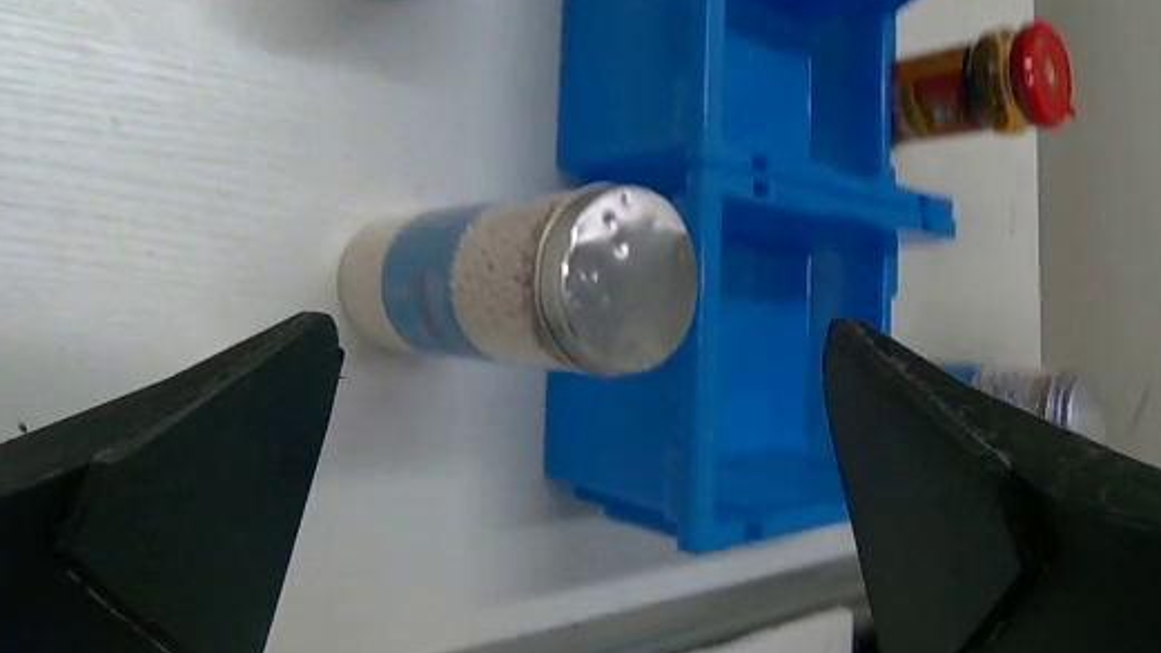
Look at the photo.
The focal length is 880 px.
If you stretched a string from the bin at (x=767, y=32) straight to the silver bottle at (x=522, y=281), how long would it be? Reply in plain English.
That's roughly 346 millimetres.
Tell me how far into the scene the silver bottle sits, measured from the camera. Reply in plain English.
264 millimetres or so.
I want to know how far the bin is from the camera. Reply in plain English.
Around 552 millimetres.
Teleop here, how wide is the silver bottle so I can set the jaws? Reply in plain English.
Approximately 51 millimetres.
